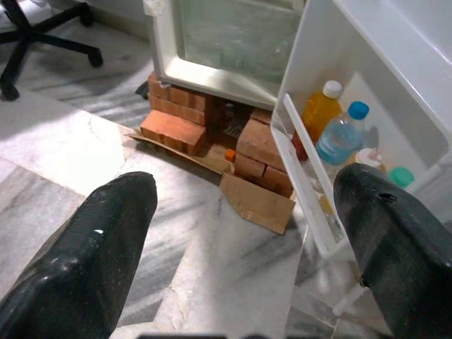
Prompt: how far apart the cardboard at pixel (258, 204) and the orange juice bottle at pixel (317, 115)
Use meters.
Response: 0.39 m.

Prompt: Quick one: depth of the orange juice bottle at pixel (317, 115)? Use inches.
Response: 20 in.

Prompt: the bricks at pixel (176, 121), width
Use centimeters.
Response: 10 cm.

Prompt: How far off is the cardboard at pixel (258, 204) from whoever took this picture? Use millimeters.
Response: 834 mm.

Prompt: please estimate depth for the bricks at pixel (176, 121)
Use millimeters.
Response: 938 mm.

